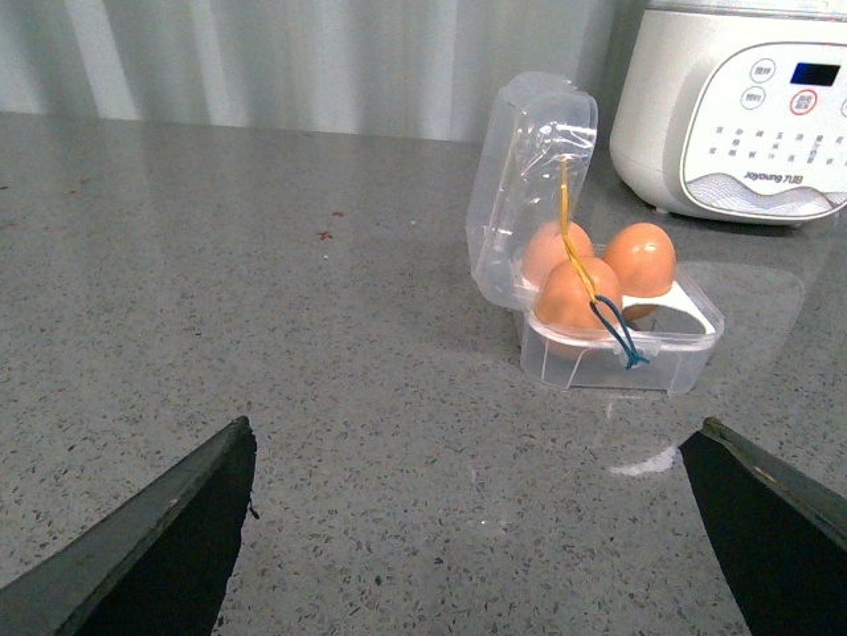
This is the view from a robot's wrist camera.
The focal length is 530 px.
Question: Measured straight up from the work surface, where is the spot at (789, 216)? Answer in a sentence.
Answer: Measured up from the work surface, the spot at (789, 216) is at 1.0 inches.

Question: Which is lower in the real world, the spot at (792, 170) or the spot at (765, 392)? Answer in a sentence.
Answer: The one that's lower is the spot at (765, 392).

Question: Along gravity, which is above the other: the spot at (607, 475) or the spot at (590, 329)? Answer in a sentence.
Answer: The one that's higher is the spot at (590, 329).

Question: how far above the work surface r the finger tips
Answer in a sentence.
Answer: The fingertips are 3.8 inches off the work surface.

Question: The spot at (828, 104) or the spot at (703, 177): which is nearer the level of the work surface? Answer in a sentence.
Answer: Of the spot at (828, 104) and the spot at (703, 177), the spot at (703, 177) is lower.

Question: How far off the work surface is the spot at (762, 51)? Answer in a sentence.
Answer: The spot at (762, 51) is 5.8 inches above the work surface.

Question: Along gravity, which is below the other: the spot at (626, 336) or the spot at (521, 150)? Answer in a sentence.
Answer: Of the spot at (626, 336) and the spot at (521, 150), the spot at (626, 336) is lower.

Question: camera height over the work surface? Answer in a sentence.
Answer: The camera is 6.6 inches above the work surface.

